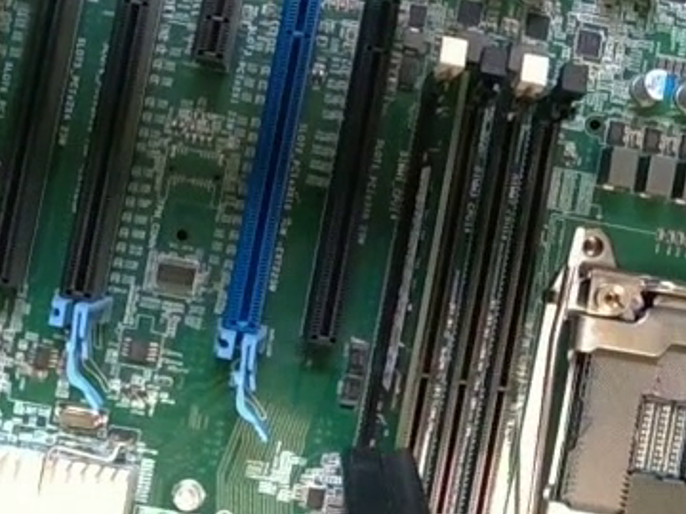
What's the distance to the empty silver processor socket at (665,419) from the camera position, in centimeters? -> 21 centimeters
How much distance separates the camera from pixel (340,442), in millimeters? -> 201 millimeters
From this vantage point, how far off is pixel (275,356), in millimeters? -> 198 millimeters
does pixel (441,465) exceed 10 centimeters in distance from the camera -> yes
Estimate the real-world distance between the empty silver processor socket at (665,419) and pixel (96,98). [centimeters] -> 17 centimeters
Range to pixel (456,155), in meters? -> 0.19 meters
